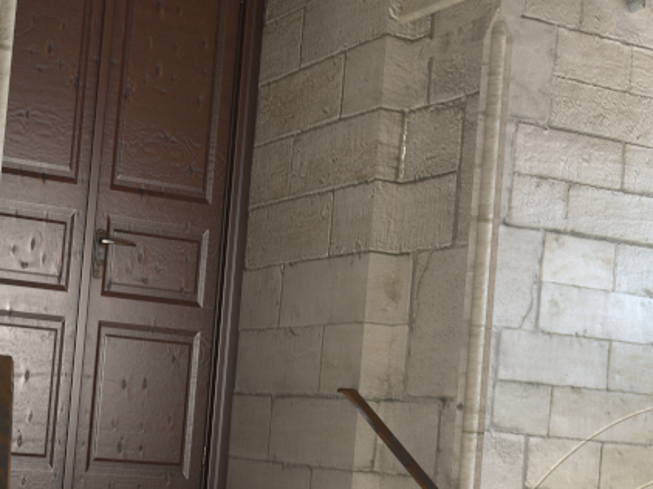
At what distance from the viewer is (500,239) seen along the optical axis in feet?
11.8

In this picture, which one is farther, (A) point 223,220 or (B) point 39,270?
(A) point 223,220

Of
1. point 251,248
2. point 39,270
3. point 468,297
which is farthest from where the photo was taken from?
point 251,248

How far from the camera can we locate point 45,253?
4212 mm

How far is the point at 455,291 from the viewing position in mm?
3634

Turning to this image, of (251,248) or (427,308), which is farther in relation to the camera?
(251,248)

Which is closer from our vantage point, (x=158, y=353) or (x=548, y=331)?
(x=548, y=331)

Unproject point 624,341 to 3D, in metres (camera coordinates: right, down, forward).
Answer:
(0.80, 0.27, 3.79)

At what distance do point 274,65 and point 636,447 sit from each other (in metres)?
1.69

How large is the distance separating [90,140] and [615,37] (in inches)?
63.2

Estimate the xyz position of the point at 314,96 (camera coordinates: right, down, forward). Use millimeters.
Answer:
(-39, -450, 4253)

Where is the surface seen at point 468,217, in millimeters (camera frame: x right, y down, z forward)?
(366, -68, 3633)

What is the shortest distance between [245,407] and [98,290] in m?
0.61

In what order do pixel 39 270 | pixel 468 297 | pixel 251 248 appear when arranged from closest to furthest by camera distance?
pixel 468 297, pixel 39 270, pixel 251 248

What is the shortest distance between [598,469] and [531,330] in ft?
1.42

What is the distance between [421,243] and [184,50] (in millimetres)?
1190

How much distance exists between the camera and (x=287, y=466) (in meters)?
4.10

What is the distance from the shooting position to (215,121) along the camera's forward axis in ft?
14.9

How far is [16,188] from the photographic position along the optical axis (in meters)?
4.17

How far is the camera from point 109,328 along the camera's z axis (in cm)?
430

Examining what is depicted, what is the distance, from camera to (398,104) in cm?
394

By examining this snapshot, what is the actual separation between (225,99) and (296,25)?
35 cm

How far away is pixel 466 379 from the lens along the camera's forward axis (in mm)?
3553
